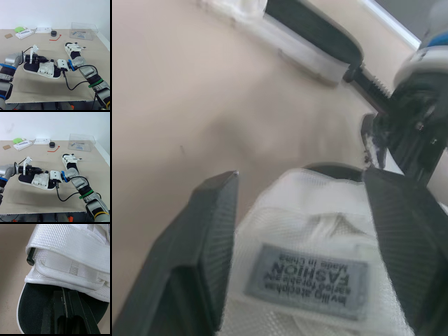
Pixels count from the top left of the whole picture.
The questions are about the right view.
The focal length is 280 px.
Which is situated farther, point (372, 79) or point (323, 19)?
point (323, 19)

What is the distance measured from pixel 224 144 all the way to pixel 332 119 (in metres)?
0.12

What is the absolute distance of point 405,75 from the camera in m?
0.17

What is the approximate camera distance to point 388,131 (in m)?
0.18

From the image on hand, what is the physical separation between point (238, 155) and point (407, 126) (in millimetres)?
105

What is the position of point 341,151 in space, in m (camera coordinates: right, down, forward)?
(0.053, -0.014, 0.235)

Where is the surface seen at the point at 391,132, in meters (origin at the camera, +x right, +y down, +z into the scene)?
(0.071, -0.023, 0.176)

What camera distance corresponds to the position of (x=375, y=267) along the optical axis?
0.09 metres

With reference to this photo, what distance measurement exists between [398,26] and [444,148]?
519 millimetres

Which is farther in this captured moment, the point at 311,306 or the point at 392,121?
the point at 392,121

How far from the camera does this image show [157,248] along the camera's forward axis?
6.6cm

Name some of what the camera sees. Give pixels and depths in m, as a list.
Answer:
- label [309, 280]: 0.086 m

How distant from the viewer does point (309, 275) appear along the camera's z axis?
0.287 ft

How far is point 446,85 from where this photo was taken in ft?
0.49

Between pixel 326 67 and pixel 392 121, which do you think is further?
pixel 326 67

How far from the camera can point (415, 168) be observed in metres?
0.17

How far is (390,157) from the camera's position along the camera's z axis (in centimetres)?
16.9

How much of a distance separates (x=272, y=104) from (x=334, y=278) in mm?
166
